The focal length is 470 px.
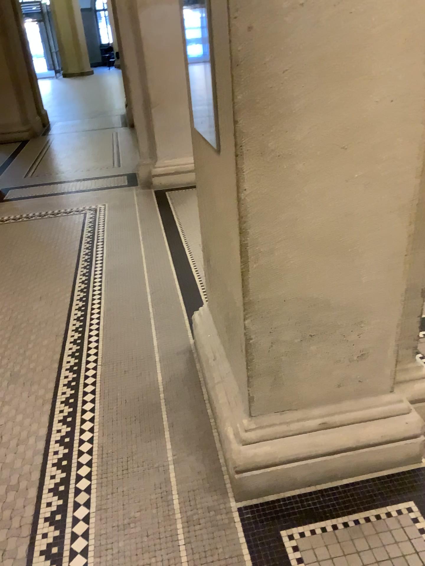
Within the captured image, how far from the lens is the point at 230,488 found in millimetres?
1706

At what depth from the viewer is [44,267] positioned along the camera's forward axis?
3.61 m

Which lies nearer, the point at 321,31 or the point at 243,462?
the point at 321,31

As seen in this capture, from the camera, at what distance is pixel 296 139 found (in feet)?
4.09

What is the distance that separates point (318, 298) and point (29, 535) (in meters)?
1.28

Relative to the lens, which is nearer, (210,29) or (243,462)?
(210,29)

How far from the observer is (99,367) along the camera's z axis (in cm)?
245

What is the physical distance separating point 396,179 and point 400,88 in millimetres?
246

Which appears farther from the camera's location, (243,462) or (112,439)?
(112,439)

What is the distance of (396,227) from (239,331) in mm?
579

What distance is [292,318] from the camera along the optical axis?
4.95 ft

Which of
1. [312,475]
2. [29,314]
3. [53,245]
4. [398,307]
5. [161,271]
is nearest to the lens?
[398,307]

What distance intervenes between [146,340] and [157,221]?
188 centimetres

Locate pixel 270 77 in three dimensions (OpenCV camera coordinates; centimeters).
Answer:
(14, -49, 116)

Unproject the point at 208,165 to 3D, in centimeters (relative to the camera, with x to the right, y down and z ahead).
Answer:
(-1, -38, 159)

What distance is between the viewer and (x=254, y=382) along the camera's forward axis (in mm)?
1631

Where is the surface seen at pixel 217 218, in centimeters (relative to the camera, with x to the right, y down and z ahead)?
(2, -21, 169)

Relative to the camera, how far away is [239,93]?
45.9 inches

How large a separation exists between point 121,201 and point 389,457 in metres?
3.81

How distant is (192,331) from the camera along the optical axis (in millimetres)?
2637

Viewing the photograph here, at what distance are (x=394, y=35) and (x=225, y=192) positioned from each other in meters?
0.61

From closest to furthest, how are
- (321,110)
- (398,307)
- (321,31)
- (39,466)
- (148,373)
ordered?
(321,31)
(321,110)
(398,307)
(39,466)
(148,373)

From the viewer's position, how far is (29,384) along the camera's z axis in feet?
7.76
